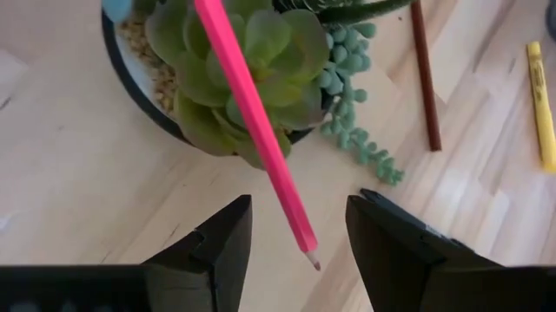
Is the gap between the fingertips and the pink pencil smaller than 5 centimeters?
Yes.

